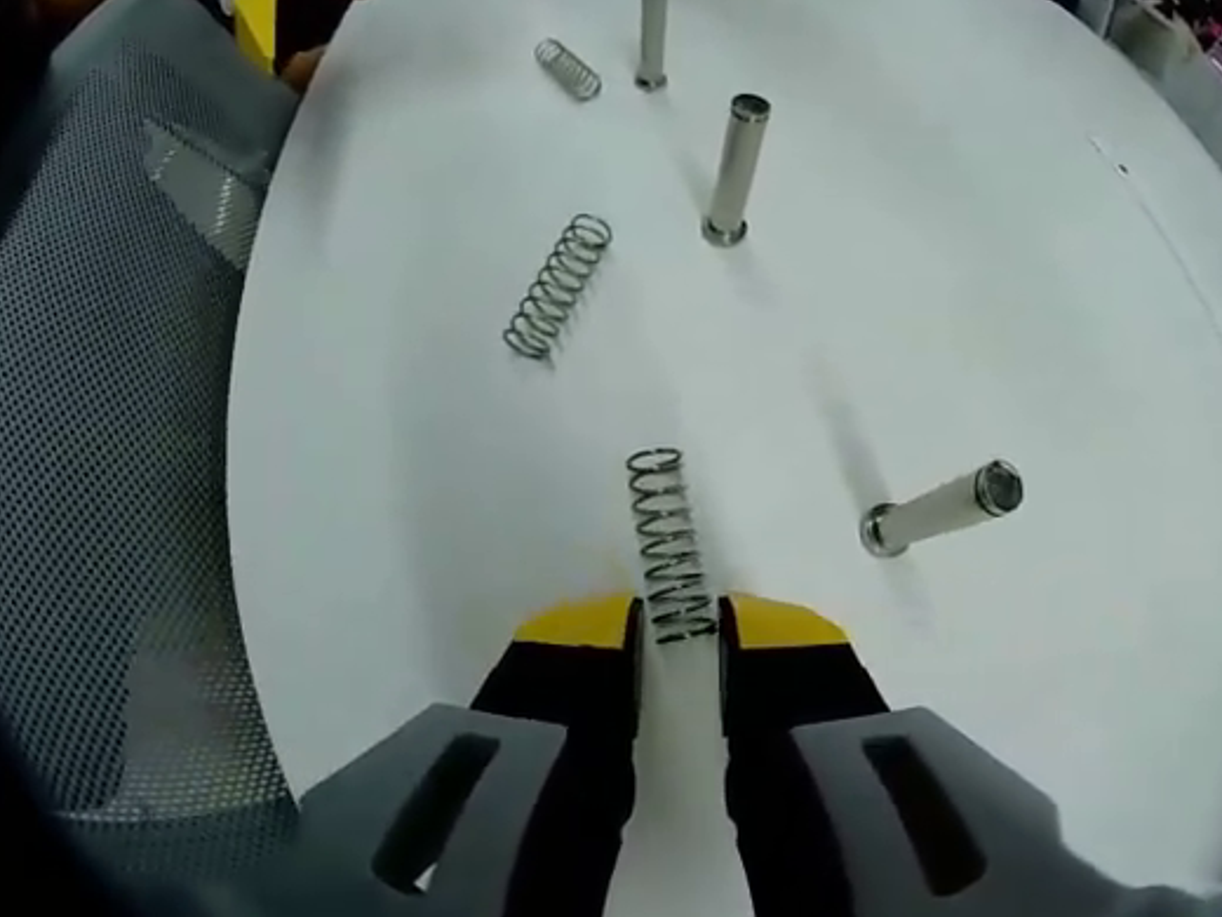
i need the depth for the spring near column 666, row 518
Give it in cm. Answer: 13.1 cm
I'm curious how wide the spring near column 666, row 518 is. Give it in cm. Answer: 1.5 cm
